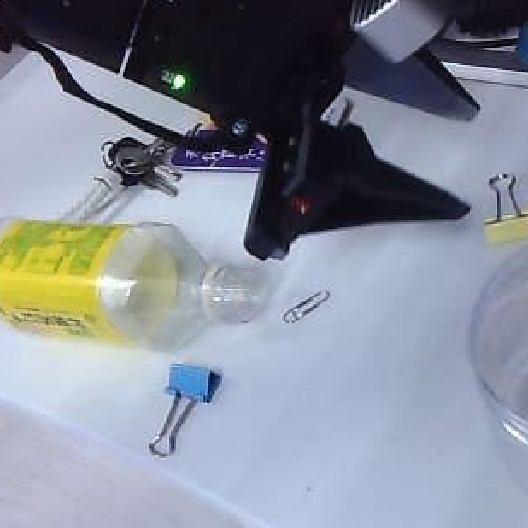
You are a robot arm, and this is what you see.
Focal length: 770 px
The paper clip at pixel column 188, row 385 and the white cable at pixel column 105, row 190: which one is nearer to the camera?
paper clip
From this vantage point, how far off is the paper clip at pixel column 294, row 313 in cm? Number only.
41.1
